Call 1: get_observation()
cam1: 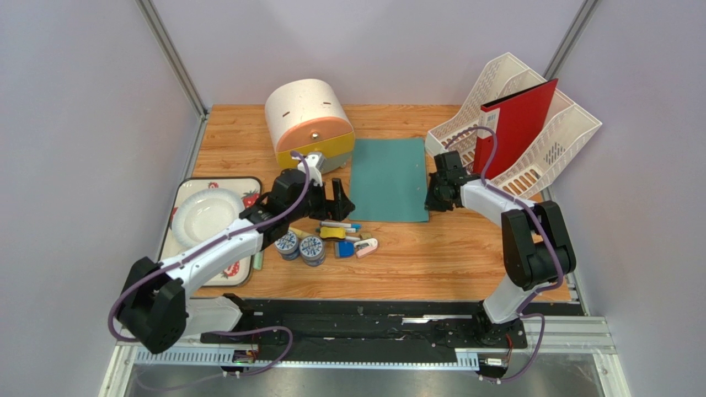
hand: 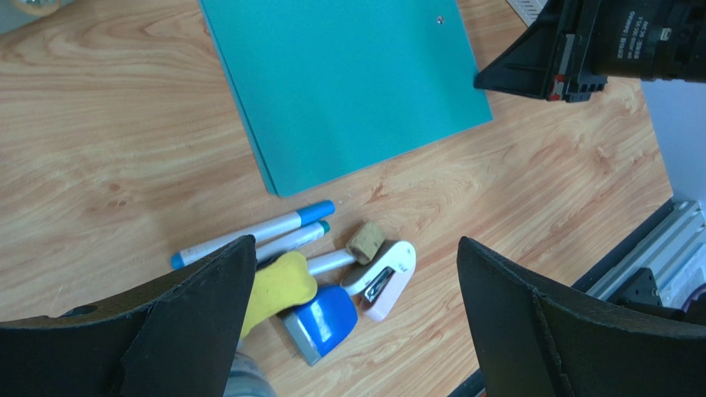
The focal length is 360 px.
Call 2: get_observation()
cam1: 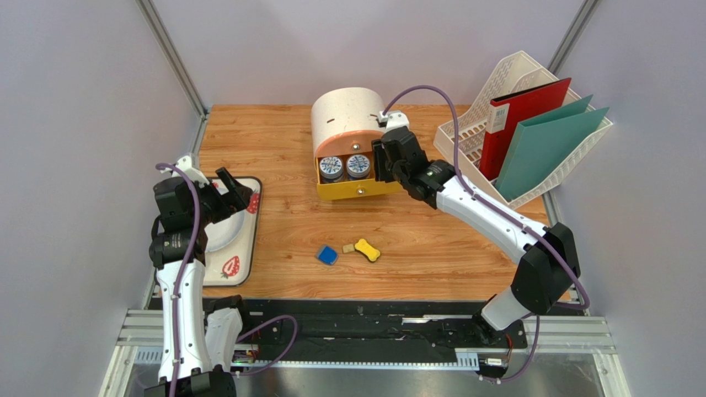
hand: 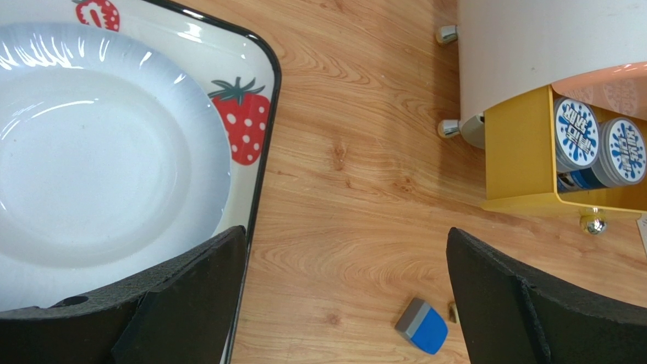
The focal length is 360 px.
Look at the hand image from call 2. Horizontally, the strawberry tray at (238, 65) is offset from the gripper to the left.
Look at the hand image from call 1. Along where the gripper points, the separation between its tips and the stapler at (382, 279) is 56 mm.
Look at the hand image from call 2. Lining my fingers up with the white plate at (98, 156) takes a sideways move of 199 mm left.
